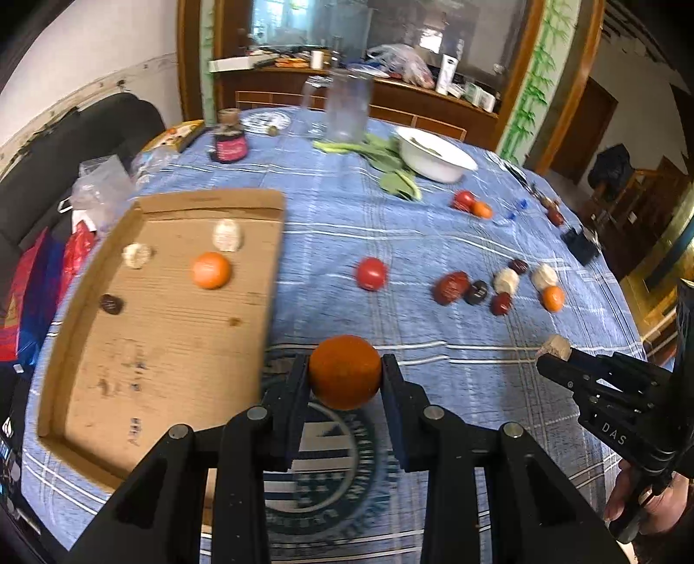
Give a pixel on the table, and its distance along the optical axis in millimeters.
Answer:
(433,226), 322 millimeters

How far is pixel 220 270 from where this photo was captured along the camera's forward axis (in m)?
0.211

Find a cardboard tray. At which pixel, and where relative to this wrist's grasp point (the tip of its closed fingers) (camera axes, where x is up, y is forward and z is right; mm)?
[143,369], offset (-29, 37, -167)

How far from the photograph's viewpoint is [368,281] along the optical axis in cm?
23.9

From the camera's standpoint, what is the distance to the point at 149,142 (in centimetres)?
80.5

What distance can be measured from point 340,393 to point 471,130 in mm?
1070

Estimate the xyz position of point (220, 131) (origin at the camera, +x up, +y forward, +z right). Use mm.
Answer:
(257, 336, -200)

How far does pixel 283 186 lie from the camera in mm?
339

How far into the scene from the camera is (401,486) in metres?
0.151

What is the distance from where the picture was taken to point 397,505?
0.142m

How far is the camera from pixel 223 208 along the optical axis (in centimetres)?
27.5

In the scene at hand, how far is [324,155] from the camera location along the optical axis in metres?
0.413

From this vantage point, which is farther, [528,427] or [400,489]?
[528,427]

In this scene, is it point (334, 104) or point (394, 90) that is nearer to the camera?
point (334, 104)

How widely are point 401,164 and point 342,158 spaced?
10.0 centimetres

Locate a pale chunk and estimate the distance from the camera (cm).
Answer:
(554,345), 16.1 cm

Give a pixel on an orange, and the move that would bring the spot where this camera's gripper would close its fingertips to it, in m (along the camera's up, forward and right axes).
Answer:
[344,372], offset (0.003, -0.027, 0.000)

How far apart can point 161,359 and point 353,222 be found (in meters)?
0.252

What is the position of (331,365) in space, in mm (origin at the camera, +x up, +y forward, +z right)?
(-30, 105, -6)

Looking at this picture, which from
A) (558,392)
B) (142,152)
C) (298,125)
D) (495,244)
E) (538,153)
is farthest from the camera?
(538,153)

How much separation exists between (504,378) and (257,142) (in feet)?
1.724
